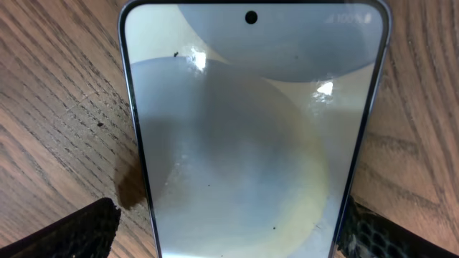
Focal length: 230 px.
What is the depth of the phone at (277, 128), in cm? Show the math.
Physical size ≈ 7.4 cm
Endpoints: (135, 128), (363, 128)
Size in pixels = 363 - 135 = 228 px
Distance from the camera = focal length * physical size / size in pixels = 230 * 7.4 / 228 = 7.5 cm
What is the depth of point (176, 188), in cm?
8.6
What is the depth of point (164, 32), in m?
0.066
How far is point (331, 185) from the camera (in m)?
0.083
